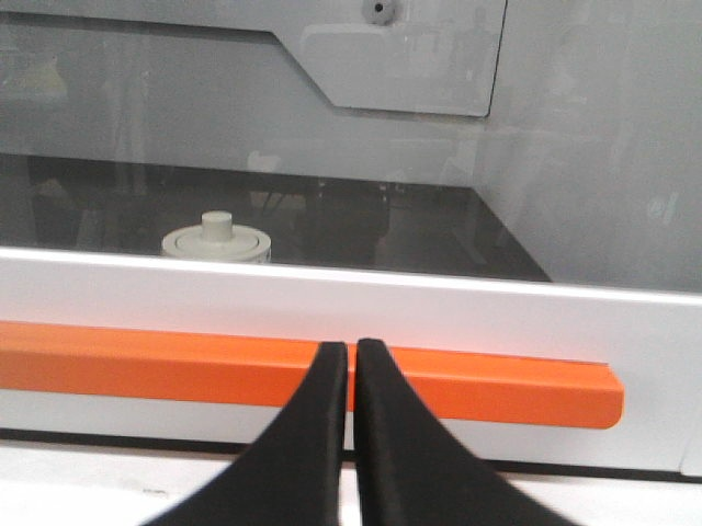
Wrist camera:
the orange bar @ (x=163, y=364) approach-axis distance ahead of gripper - 11.4 cm
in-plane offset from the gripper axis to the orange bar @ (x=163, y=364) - 8.8 cm left; 7.0 cm down
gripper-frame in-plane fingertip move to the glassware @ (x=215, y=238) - 9.9 cm left; 6.6 cm down
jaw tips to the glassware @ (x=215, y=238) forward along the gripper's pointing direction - 27.1 cm
